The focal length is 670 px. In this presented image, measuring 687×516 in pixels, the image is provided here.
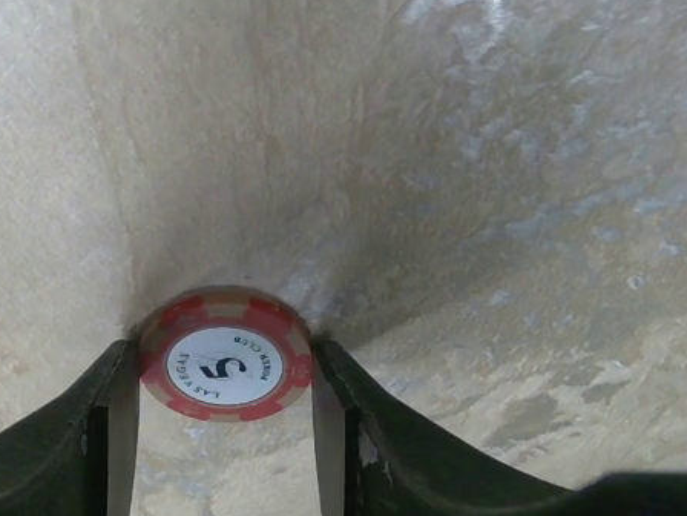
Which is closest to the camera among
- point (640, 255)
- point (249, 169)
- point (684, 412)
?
point (249, 169)

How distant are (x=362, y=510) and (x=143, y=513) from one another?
0.132 meters

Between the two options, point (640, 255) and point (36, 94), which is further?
point (640, 255)

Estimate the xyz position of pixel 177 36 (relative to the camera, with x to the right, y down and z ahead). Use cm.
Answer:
(-2.6, -3.5, 10.4)

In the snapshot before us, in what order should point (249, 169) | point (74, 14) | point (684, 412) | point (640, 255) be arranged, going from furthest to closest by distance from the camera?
point (684, 412) > point (640, 255) > point (249, 169) > point (74, 14)

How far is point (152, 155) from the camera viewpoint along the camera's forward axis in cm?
11.6

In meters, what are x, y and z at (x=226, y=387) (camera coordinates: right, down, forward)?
(-0.027, 0.030, 0.150)

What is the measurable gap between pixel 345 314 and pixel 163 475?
0.077 metres

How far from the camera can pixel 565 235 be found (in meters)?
0.136

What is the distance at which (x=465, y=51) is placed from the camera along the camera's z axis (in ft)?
0.364

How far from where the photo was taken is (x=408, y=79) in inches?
4.44

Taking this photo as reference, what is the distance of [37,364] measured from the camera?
0.483 ft

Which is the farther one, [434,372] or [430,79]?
[434,372]

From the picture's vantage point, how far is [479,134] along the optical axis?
120 mm

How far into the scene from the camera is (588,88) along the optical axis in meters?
0.117

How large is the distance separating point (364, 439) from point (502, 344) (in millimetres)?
71

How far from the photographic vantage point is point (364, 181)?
12.4cm

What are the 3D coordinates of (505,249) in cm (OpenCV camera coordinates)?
(3.1, -0.1, 13.7)

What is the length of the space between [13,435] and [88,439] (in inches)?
0.41

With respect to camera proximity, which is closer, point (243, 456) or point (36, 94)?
point (36, 94)

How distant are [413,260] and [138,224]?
0.055 meters

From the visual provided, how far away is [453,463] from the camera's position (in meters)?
0.083

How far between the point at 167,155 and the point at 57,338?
5.6 centimetres
